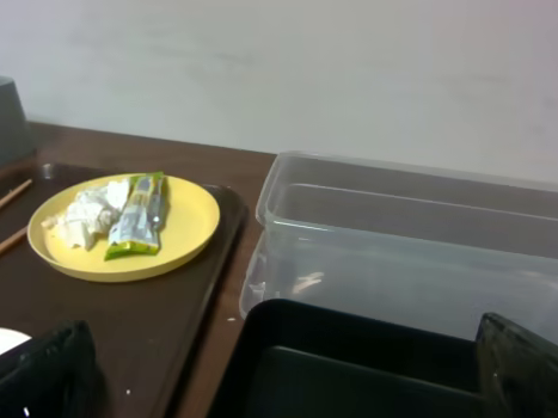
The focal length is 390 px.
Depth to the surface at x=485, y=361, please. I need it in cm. 8.9 cm.
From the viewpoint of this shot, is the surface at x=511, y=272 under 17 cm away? Nope.
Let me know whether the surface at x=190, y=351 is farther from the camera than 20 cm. Yep.
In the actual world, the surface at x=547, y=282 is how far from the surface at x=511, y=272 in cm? 2.7 cm.
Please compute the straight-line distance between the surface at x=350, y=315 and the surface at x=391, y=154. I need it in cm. 36.8 cm.
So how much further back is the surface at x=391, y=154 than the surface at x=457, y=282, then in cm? 31.1 cm.
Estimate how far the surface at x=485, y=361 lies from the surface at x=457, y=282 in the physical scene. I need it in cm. 19.8 cm.
